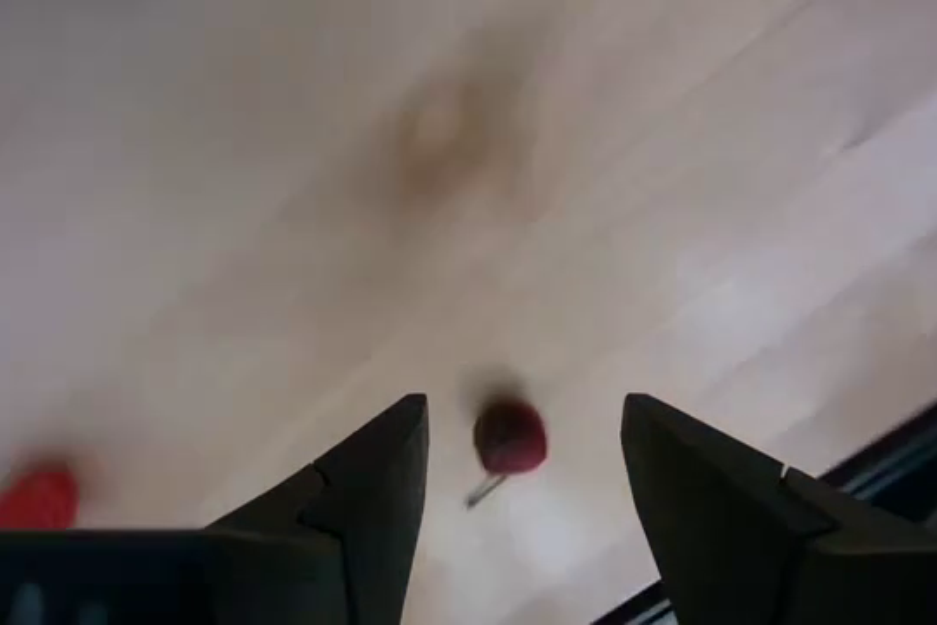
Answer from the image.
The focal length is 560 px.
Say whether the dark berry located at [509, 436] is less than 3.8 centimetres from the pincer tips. No
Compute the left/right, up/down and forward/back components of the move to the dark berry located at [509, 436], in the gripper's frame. Right by 0.5 centimetres, down by 3.8 centimetres and forward by 5.4 centimetres
